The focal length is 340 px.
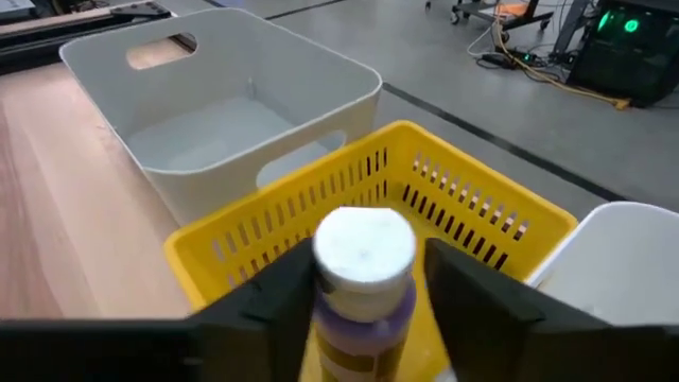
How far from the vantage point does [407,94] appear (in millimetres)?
2085

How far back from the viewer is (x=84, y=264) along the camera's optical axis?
204mm

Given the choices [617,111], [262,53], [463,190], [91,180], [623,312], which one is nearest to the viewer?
[623,312]

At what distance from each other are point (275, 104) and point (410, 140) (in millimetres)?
153

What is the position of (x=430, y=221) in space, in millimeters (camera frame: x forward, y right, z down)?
(220, 58, 19)

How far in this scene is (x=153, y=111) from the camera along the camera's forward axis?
292mm

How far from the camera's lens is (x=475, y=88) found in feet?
7.09

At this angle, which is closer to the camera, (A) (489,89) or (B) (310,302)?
(B) (310,302)

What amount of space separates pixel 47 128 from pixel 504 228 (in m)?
0.38

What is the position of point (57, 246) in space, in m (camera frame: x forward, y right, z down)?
(0.213, -0.176, 0.034)

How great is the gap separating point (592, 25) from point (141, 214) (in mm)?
2676

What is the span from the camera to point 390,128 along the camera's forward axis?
203 mm

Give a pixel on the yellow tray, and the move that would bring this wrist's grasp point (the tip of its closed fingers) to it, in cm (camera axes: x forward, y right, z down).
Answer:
[477, 227], offset (8.5, 6.8, 0.2)

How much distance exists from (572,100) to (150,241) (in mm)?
2495

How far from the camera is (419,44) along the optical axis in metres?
2.64

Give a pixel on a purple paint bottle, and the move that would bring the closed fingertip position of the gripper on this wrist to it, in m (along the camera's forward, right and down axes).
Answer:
[363,278], offset (-0.027, -0.005, 0.002)

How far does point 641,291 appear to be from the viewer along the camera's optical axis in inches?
5.46

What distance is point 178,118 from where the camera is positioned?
30.7 centimetres

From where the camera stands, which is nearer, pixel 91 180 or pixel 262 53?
pixel 91 180
